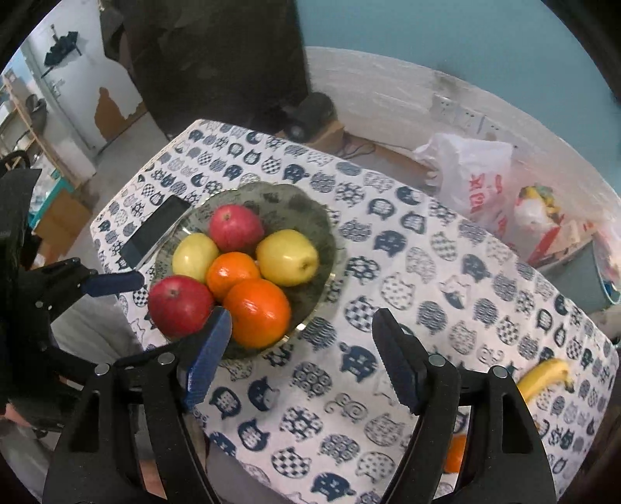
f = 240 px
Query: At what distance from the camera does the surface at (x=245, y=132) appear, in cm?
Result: I'd say 43.9 cm.
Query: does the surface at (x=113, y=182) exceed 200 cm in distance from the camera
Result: No
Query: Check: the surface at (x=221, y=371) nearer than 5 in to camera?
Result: No
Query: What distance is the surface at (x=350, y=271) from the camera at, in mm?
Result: 271 mm, roughly.
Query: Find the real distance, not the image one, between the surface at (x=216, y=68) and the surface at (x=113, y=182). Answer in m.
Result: Looks like 1.319 m.
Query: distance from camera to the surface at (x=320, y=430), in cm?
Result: I'd say 19.2 cm.
